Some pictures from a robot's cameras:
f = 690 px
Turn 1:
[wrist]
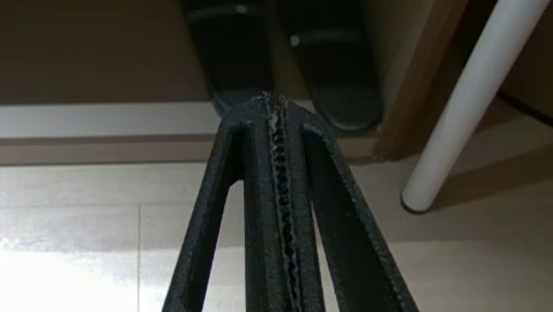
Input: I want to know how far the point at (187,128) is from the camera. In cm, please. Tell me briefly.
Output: I'd say 85.9 cm.
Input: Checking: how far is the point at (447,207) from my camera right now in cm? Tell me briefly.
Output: I'd estimate 89.8 cm.
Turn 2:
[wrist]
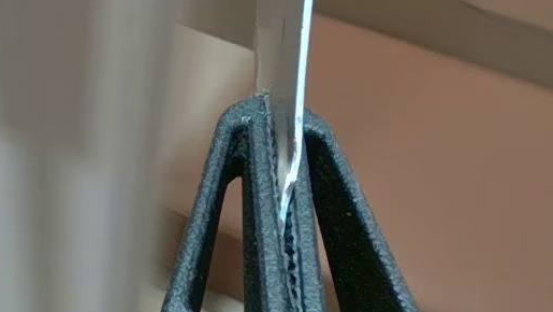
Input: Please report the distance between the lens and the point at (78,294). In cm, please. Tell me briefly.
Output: 46.8 cm from the camera.
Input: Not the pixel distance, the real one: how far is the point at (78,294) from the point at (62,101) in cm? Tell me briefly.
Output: Close to 15.8 cm.
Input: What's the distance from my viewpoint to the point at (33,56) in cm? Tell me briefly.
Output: The camera is 36.2 cm from the point at (33,56).
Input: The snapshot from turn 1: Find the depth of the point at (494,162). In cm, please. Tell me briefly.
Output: 93.9 cm.
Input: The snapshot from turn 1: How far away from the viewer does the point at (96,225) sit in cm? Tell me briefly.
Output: About 83.1 cm from the camera.
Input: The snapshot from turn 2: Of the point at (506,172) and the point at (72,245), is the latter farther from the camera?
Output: No.
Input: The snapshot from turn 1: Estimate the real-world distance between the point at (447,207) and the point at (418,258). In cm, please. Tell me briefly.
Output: I get 8.3 cm.
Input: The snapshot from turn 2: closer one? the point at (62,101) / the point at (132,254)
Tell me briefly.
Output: The point at (62,101) is closer.
